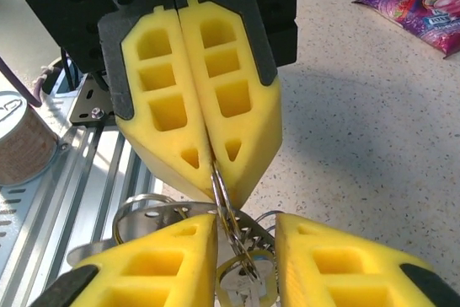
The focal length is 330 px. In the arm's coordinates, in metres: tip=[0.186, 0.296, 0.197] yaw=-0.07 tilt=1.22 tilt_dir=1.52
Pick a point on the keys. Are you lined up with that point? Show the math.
Keys: pixel (247, 288)
Where the gripper would land, going straight down: (247, 242)
Error right in the image ≈ -0.001 m
Error up in the image ≈ -0.008 m
Image right, in the arm's axes = (cos(yaw), sin(yaw)) = (cos(-0.07), sin(-0.07)) = (0.998, -0.070)
Image up, in the arm's axes = (-sin(yaw), cos(yaw)) = (0.070, 0.998)
Move = error right × image right + error up × image up = -0.001 × (0.998, -0.070) + (-0.008) × (0.070, 0.998) = (-0.002, -0.008) m
New position = tip + move = (0.186, 0.296) + (-0.002, -0.008) = (0.184, 0.288) m
Length of the move = √((-0.002)² + (-0.008)²) = 0.008 m
Lined up (within 0.02 m)? 0.008 < 0.02, so yes
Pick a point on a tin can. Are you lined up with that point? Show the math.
Tin can: pixel (8, 138)
Where the gripper would land, going straight down: (247, 242)
Error right in the image ≈ -0.220 m
Error up in the image ≈ 0.144 m
Image right, in the arm's axes = (cos(yaw), sin(yaw)) = (cos(-0.07), sin(-0.07)) = (0.998, -0.070)
Image up, in the arm's axes = (-sin(yaw), cos(yaw)) = (0.070, 0.998)
Move = error right × image right + error up × image up = -0.220 × (0.998, -0.070) + 0.144 × (0.070, 0.998) = (-0.209, 0.159) m
New position = tip + move = (0.186, 0.296) + (-0.209, 0.159) = (-0.023, 0.455) m
Length of the move = √((-0.209)² + 0.159²) = 0.263 m
Lined up (within 0.02 m)? 0.263 ≥ 0.02, so no
